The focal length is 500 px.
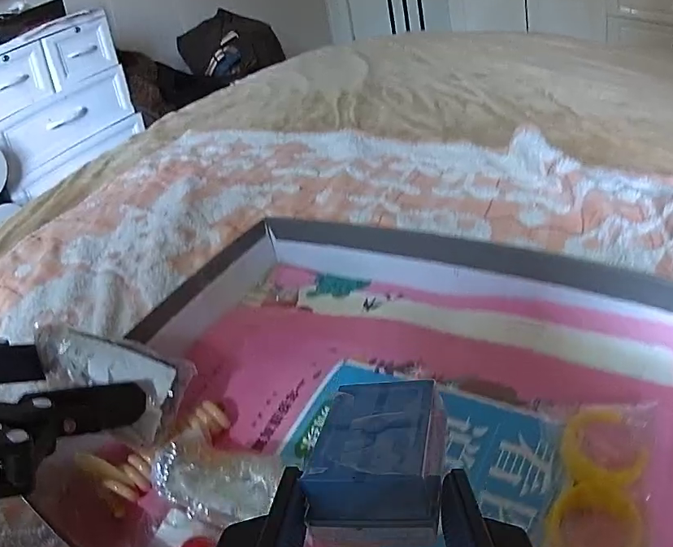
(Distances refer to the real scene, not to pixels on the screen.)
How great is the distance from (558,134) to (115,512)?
54.7 cm

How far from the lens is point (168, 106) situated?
161.0 cm

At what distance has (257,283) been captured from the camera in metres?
0.330

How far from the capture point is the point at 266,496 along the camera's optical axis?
0.172 m

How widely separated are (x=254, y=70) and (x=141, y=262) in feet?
6.446

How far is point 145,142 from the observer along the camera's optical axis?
75.5 centimetres

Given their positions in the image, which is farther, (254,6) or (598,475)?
(254,6)

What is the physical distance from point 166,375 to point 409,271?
15.4cm

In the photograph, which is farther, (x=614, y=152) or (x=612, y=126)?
(x=612, y=126)

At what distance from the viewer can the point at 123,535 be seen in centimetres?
18.5

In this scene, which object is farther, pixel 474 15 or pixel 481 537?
pixel 474 15

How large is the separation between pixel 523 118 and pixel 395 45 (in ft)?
2.598

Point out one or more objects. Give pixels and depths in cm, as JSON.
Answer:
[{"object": "wide beige-covered bed", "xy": [461, 103], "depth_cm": 65.1}, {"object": "white plastic drawer chest", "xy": [54, 87], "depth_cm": 130.5}]

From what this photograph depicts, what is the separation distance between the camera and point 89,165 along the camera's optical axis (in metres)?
0.761

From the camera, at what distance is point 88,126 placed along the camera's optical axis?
1.442m

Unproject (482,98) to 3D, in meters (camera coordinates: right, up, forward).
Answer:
(0.201, 0.257, 0.665)

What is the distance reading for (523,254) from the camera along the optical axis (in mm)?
249

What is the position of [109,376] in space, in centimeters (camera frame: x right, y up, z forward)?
(-9.7, -4.0, 19.3)
